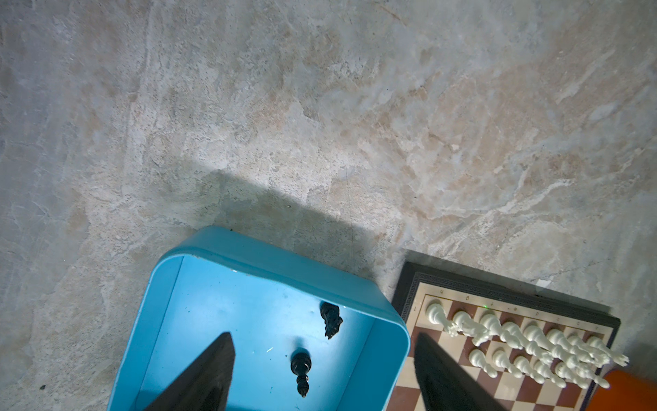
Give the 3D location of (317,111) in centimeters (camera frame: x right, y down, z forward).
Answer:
(-0.6, -7.8, 19.3)

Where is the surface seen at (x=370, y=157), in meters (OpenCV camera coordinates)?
(0.041, -0.045, 0.206)

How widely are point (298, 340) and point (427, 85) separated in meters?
0.248

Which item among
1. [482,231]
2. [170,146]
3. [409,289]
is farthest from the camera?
[482,231]

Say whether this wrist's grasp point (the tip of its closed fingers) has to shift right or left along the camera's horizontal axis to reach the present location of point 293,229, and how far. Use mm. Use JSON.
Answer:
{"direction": "left", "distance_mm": 27}

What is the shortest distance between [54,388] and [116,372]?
0.048 metres

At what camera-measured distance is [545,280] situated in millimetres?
263

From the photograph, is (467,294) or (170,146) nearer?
(170,146)

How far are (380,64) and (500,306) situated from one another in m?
0.251

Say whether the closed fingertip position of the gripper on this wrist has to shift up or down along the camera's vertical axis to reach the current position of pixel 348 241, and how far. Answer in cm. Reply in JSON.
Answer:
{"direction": "up", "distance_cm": 2.5}

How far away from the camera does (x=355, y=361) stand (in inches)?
9.19

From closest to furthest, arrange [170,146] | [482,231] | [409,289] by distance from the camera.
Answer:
[170,146]
[409,289]
[482,231]

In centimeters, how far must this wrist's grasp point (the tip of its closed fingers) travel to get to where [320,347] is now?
15.0

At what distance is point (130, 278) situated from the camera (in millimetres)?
189

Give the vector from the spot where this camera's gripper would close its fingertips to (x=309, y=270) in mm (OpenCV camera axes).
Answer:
(-11, -8, 89)

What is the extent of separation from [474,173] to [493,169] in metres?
0.021

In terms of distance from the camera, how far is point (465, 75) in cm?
20.8

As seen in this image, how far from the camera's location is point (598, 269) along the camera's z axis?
0.895ft

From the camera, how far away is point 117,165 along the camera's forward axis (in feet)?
0.574

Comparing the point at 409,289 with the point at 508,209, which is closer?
the point at 409,289

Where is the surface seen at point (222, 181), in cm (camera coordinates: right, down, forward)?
(-8.3, -2.3, 18.9)

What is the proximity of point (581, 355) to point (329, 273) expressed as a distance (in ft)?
0.877

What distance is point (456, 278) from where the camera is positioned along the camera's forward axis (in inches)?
8.97

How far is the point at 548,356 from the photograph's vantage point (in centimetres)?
20.6

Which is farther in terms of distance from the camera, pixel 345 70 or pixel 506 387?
pixel 506 387

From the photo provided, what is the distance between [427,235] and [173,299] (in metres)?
0.236

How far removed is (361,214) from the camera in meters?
0.214
